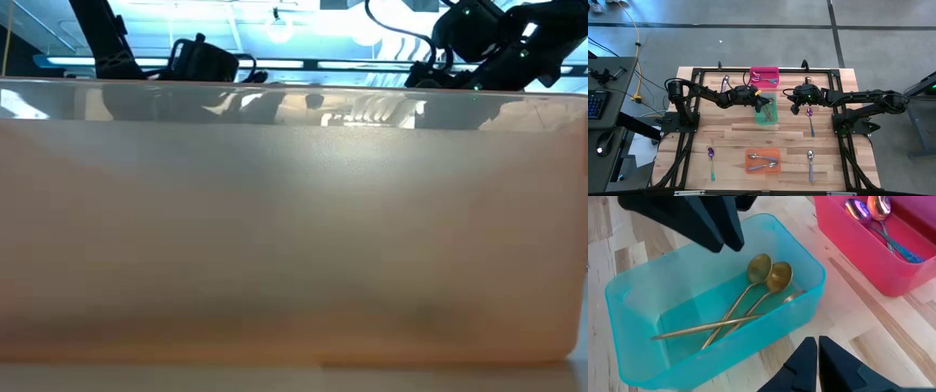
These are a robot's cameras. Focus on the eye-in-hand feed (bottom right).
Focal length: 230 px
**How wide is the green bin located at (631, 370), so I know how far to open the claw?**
18.5 cm

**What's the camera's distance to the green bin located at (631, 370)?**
Close to 17.7 cm.

